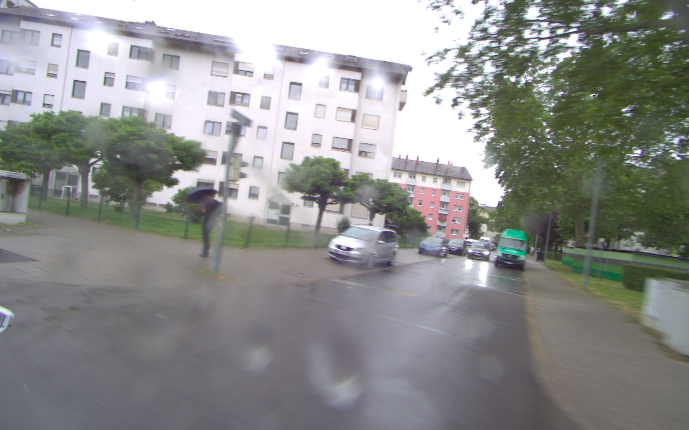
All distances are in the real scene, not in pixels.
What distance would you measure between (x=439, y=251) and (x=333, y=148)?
16.8 metres

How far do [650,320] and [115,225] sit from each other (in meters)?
18.0

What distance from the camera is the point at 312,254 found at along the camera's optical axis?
1502 centimetres

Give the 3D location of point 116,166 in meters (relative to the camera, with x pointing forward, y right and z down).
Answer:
(16.68, -10.82, -2.63)

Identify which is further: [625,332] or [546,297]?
[546,297]

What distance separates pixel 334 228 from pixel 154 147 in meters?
19.4

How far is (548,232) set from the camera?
57343 mm

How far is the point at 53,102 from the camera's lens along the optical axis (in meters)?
32.4

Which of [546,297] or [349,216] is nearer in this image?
[546,297]

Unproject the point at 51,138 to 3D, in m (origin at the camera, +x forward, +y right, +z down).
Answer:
(18.46, -15.36, -4.33)

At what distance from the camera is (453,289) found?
37.3ft

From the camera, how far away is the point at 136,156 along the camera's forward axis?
50.3 feet

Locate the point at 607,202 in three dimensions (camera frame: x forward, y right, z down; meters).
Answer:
(26.01, 19.18, -1.53)

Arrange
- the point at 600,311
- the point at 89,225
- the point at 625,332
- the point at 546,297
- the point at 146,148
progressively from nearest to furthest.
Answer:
the point at 625,332 → the point at 600,311 → the point at 546,297 → the point at 89,225 → the point at 146,148

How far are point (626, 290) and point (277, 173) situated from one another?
26792mm

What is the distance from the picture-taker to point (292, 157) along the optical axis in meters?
33.2

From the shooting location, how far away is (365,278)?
1177 centimetres

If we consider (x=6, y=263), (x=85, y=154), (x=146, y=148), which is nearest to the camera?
(x=6, y=263)

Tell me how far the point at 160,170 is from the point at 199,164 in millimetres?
1843

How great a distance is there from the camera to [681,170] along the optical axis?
31176 mm

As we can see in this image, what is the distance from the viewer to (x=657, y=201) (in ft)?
89.9

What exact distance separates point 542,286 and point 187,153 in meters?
17.8
